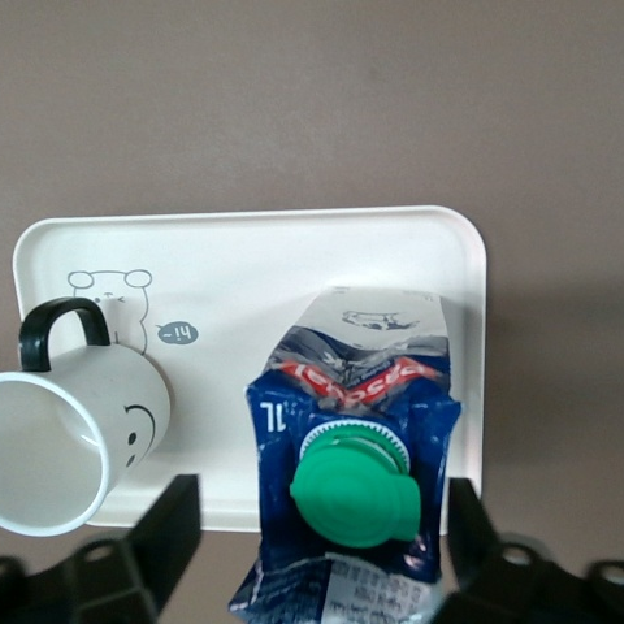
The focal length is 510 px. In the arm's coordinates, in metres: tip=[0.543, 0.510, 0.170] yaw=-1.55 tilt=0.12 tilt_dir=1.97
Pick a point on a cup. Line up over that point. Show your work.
Cup: at (40, 438)
Where the gripper would land: (327, 497)
Gap right in the image ≈ -0.209 m
Gap up in the image ≈ -0.042 m, after correcting for the viewing angle (in raw pixels, the point is above the landing spot)
Image right, in the arm's axes = (cos(yaw), sin(yaw)) = (cos(-1.55), sin(-1.55)) = (0.021, -1.000)
Image up, in the arm's axes = (-sin(yaw), cos(yaw)) = (1.000, 0.021)
Move = gap right × image right + gap up × image up = -0.209 × (0.021, -1.000) + (-0.042) × (1.000, 0.021) = (-0.046, 0.208) m
New position = tip + move = (0.543, 0.510) + (-0.046, 0.208) = (0.497, 0.718) m
Length of the move = √((-0.046)² + 0.208²) = 0.213 m
Lined up already (within 0.02 m)? 0.213 ≥ 0.02, so no
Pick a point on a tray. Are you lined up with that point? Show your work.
Tray: at (199, 291)
Where the gripper would land: (327, 497)
Gap right in the image ≈ -0.112 m
Gap up in the image ≈ 0.048 m
Image right, in the arm's axes = (cos(yaw), sin(yaw)) = (cos(-1.55), sin(-1.55)) = (0.021, -1.000)
Image up, in the arm's axes = (-sin(yaw), cos(yaw)) = (1.000, 0.021)
Move = gap right × image right + gap up × image up = -0.112 × (0.021, -1.000) + 0.048 × (1.000, 0.021) = (0.046, 0.113) m
New position = tip + move = (0.543, 0.510) + (0.046, 0.113) = (0.589, 0.623) m
Length of the move = √(0.046² + 0.113²) = 0.122 m
Lined up (within 0.02 m)? 0.122 ≥ 0.02, so no
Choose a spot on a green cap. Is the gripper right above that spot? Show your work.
Green cap: at (355, 494)
Where the gripper would land: (327, 497)
Gap right in the image ≈ 0.011 m
Gap up in the image ≈ 0.013 m
Image right, in the arm's axes = (cos(yaw), sin(yaw)) = (cos(-1.55), sin(-1.55)) = (0.021, -1.000)
Image up, in the arm's axes = (-sin(yaw), cos(yaw)) = (1.000, 0.021)
Move = gap right × image right + gap up × image up = 0.011 × (0.021, -1.000) + 0.013 × (1.000, 0.021) = (0.013, -0.011) m
New position = tip + move = (0.543, 0.510) + (0.013, -0.011) = (0.556, 0.499) m
Length of the move = √(0.013² + (-0.011)²) = 0.017 m
Lined up (within 0.02 m)? 0.017 < 0.02, so yes
